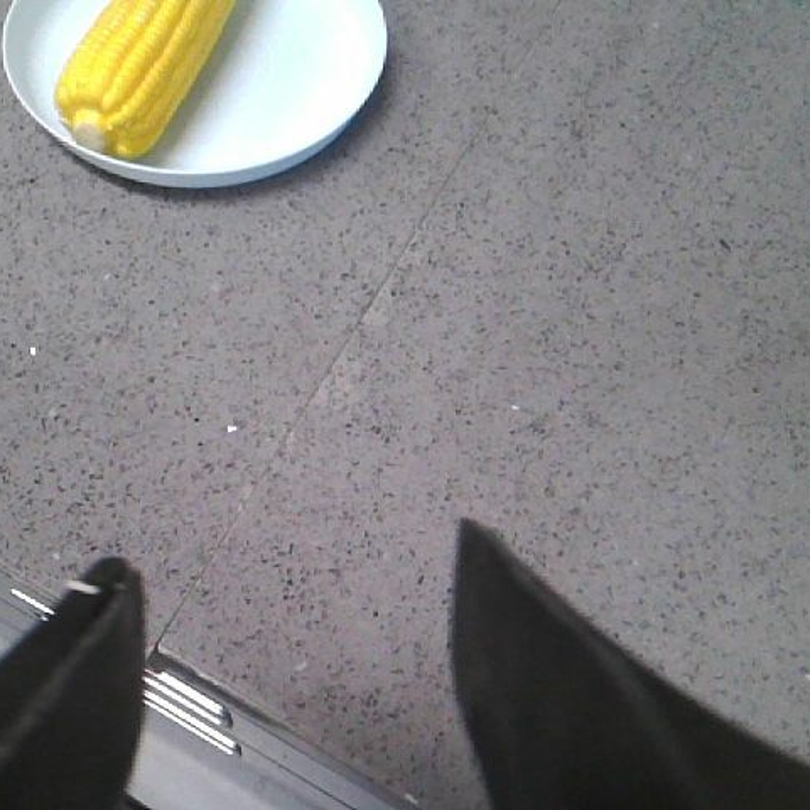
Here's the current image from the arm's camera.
**Question:** I want a half-size crop that includes the corn. Which half do I discard, right or left?
A. left
B. right
**Answer:** B. right

**Question:** After giving the photo a quarter turn to the right, is the gripper below or above the corn?
A. below
B. above
**Answer:** A. below

